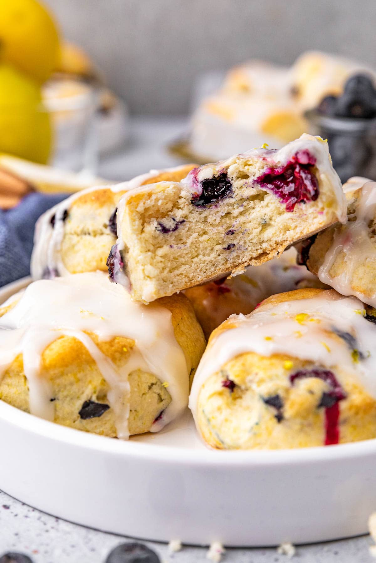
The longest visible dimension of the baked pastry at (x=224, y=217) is 7cm.
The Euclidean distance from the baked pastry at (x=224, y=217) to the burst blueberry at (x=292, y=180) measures 2cm.
